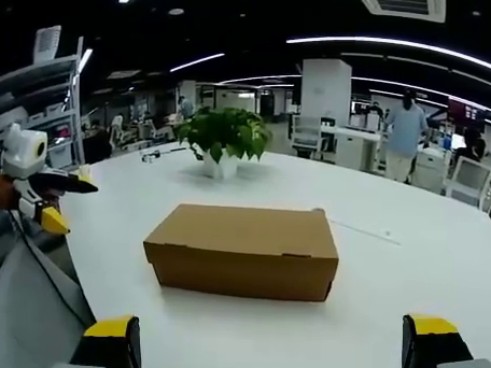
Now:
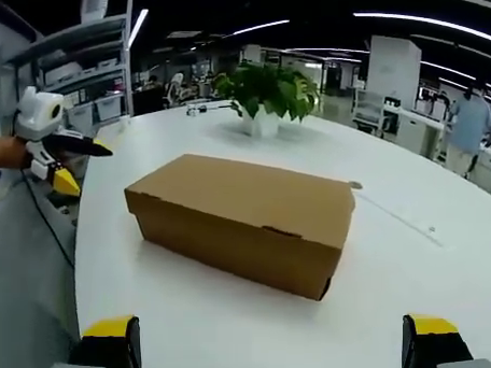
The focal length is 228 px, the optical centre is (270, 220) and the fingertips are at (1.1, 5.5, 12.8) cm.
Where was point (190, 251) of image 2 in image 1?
[210, 287]
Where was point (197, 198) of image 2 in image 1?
[211, 241]
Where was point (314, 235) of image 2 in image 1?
[316, 252]
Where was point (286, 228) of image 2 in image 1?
[298, 252]
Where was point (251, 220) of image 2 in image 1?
[268, 250]
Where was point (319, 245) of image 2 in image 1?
[322, 259]
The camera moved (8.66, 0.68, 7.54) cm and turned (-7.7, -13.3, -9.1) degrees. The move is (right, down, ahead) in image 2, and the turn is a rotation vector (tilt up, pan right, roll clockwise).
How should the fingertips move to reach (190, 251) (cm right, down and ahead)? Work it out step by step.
In image 1: (210, 287)
Lens distortion: small
Without the rotation = (210, 287) rotated by (7.7, 13.3, 9.1) degrees = (258, 247)
Shift in x = 258 - 190 = 68 px
Pixels from centre = 258 - 270 = -12 px
Depth = (focal length * move right - pixels from centre * move ahead) / shift = (228 * 8.66 - (-12) * 7.54) / 68 = (1974.48 - (-90.48)) / 68 = 2064.96 / 68 = 30.4 cm
Right of the camera ≈ -11.2 cm
Down from the camera ≈ 4.4 cm
Offset = (right, down, depth) - fingertips = (-11.2, 4.4, 30.4) - (1.1, 5.5, 12.8) = (-12.3, -1.1, 17.6) cm
Would closing now pinch that exact spot? no
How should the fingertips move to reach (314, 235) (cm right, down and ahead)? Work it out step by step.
In image 1: (316, 252)
Lens distortion: small
Without the rotation = (316, 252) rotated by (7.7, 13.3, 9.1) degrees = (370, 234)
Shift in x = 370 - 314 = 56 px
Pixels from centre = 370 - 270 = 100 px
Depth = (focal length * move right - pixels from centre * move ahead) / shift = (228 * 8.66 - 100 * 7.54) / 56 = (1974.48 - 754) / 56 = 1220.48 / 56 = 21.8 cm
Right of the camera = (x - centre x) * depth / focal length = (314 - 270) * 21.8 / 228 = 4.2 cm
Down from the camera = (y - centre y) * depth / focal length = (235 - 220) * 21.8 / 228 = 1.4 cm
Offset = (right, down, depth) - fingertips = (4.2, 1.4, 21.8) - (1.1, 5.5, 12.8) = (3.1, -4.1, 9.0) cm
Would closing now pinch that exact spot? no
